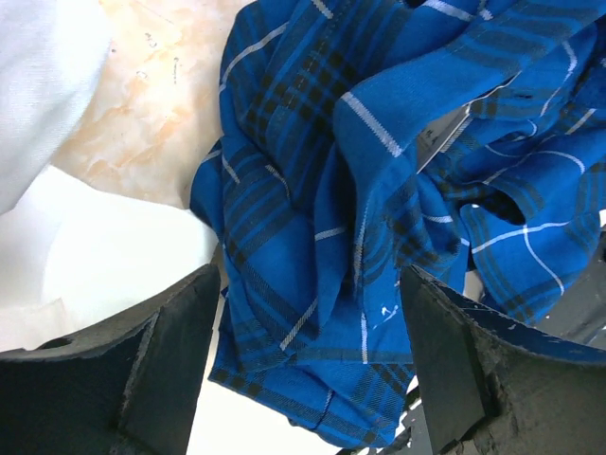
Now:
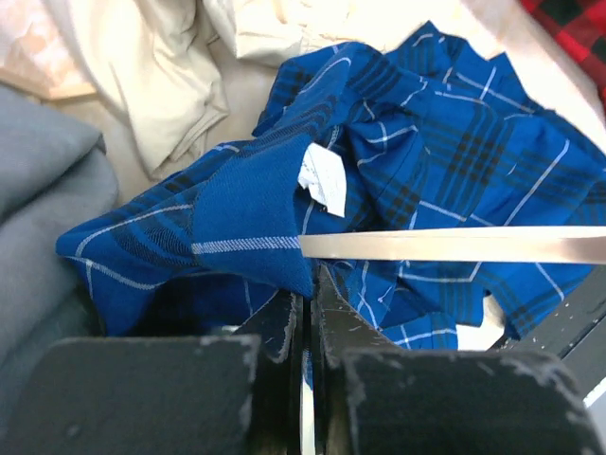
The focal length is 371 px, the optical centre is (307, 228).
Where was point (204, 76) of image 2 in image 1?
out of view
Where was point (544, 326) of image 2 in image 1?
hidden
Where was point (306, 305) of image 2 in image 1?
on the gripper
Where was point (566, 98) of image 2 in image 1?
hidden
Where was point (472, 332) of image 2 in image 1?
hidden
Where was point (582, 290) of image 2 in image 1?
[566, 305]
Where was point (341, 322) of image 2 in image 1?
on the gripper
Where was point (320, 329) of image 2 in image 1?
on the gripper
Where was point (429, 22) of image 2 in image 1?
out of view
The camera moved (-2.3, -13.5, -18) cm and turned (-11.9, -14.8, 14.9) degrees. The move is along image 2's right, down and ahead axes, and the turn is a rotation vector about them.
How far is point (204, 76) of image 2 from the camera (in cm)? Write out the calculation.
Match in image 1: out of view, so can't triangulate
Depth ~ 39.2 cm
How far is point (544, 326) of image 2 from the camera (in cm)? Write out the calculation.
Match in image 1: hidden, so can't triangulate
Depth ~ 43.3 cm
